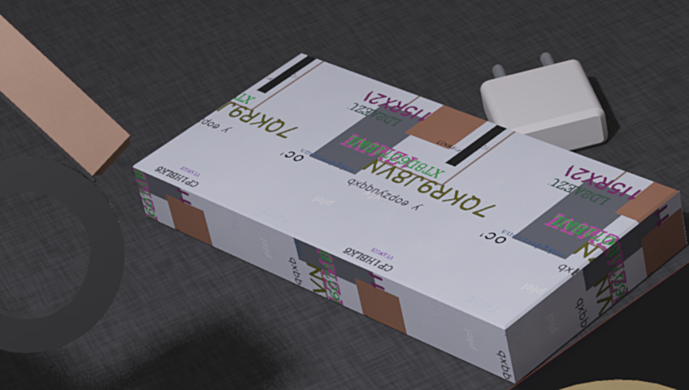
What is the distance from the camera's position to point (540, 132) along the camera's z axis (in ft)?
3.01

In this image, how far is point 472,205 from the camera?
2.849 ft

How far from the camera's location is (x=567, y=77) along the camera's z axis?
37.02 inches

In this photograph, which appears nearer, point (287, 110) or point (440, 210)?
point (440, 210)

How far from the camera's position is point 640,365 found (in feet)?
2.64

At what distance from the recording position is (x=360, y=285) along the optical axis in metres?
0.86

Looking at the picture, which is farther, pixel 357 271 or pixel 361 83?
pixel 361 83

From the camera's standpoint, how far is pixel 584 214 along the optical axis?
0.85 metres

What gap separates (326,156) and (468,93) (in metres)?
0.09

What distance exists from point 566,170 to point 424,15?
17.5 centimetres

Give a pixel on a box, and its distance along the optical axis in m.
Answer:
(414,213), 0.871 m

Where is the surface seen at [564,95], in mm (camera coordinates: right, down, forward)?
(81, -37, 931)

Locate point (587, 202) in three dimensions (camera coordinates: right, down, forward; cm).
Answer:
(8.2, 0.3, 85.7)

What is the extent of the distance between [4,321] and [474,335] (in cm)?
22.8

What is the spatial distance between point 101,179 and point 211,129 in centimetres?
5.7

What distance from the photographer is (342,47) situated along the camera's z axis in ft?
3.35

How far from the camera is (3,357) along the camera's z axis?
2.916 ft

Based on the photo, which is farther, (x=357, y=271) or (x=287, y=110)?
(x=287, y=110)
